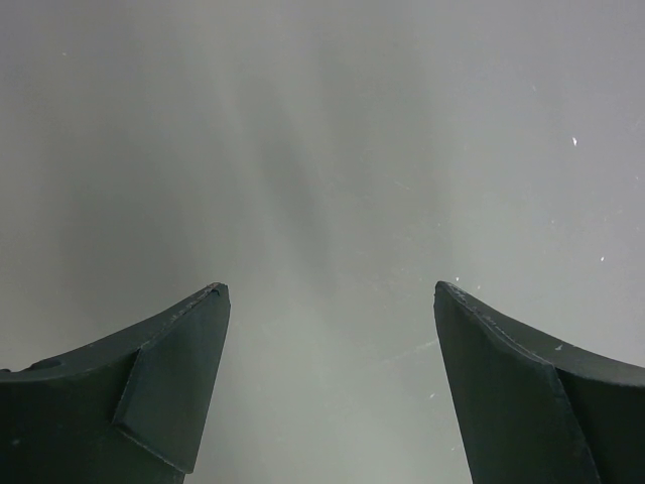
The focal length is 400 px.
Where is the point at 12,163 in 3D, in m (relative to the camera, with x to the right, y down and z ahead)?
(-0.174, -0.043, 0.215)

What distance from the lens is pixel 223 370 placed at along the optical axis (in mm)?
257

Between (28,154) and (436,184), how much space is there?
258 millimetres

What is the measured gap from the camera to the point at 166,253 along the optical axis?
0.792ft

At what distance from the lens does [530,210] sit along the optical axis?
0.317m

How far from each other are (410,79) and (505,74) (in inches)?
3.21

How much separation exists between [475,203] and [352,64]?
137 millimetres

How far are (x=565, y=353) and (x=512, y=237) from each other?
9.98 inches

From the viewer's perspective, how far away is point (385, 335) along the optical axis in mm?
289

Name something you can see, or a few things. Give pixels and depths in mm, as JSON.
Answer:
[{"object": "worktop", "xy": [323, 121], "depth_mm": 262}]

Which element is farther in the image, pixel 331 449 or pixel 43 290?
pixel 331 449

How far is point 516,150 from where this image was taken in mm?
308

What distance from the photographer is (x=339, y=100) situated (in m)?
0.264

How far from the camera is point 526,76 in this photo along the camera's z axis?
0.304 meters

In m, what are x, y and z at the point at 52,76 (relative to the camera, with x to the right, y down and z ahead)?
(-0.153, -0.093, 0.217)

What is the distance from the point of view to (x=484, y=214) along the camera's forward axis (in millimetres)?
304

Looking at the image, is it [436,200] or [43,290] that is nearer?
[43,290]

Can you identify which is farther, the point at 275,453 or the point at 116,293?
the point at 275,453
